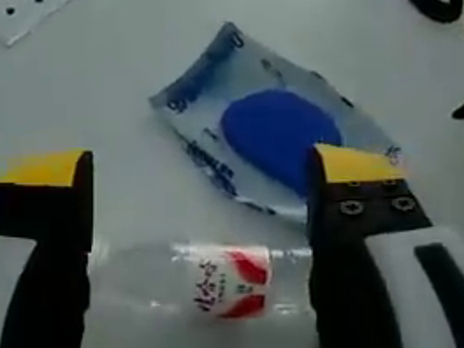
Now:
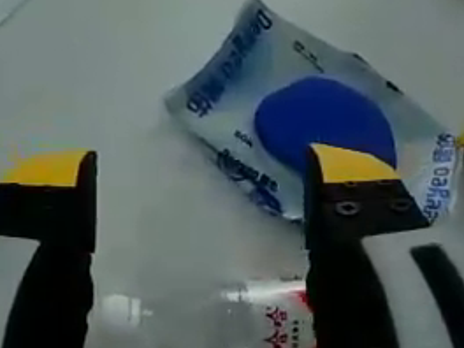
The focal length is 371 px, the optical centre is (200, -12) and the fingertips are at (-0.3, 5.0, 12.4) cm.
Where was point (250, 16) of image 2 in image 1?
[225, 37]
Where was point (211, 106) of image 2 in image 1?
[187, 106]
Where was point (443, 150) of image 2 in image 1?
[392, 160]
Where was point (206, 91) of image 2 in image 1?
[183, 94]
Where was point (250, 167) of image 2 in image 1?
[213, 157]
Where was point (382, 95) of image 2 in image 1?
[336, 109]
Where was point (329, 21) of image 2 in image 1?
[301, 44]
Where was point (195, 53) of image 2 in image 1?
[180, 64]
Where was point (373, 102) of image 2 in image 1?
[327, 114]
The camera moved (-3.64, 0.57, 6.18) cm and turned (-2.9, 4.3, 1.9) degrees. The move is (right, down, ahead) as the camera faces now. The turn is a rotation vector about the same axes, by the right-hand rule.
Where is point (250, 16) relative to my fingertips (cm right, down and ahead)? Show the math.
Match in image 1: (225, 37)
Lens distortion: small
With the camera's turn undone = (225, 37) rotated by (2.9, -4.3, -1.9) degrees = (198, 18)
Shift in x = 198 − 250 = -52 px
Pixels from centre = 198 − 200 = -2 px
Depth = (focal length × move right − pixels from centre × move ahead) / shift = (371 × (-3.64) − (-2) × 6.18) / (-52) = (-1350.44 − (-12.36)) / (-52) = -1338.08 / (-52) = 25.7 cm
Right of the camera = (x − centre x) × depth / focal length = (250 − 200) × 25.7 / 371 = 3.5 cm
Down from the camera = (y − centre y) × depth / focal length = (16 − (-12)) × 25.7 / 371 = 1.9 cm
From the fingertips = (right, down, depth) − fingertips = (3.5, 1.9, 25.7) − (-0.3, 5.0, 12.4) = (3.8, -3.1, 13.3) cm
Would the fingertips close on that exact spot? no
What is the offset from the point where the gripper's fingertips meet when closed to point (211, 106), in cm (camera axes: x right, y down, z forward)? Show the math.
Match in image 1: (187, 106)
Lens distortion: small
With the camera's turn undone = (187, 106) rotated by (2.9, -4.3, -1.9) degrees = (163, 87)
Shift in x = 163 − 211 = -48 px
Pixels from centre = 163 − 200 = -37 px
Depth = (focal length × move right − pixels from centre × move ahead) / shift = (371 × (-3.64) − (-37) × 6.18) / (-48) = (-1350.44 − (-228.66)) / (-48) = -1121.78 / (-48) = 23.4 cm
Right of the camera ≈ 0.7 cm
Down from the camera ≈ 7.7 cm
From the fingertips = (right, down, depth) − fingertips = (0.7, 7.7, 23.4) − (-0.3, 5.0, 12.4) = (1.0, 2.7, 11.0) cm
Would the fingertips close on that exact spot? no
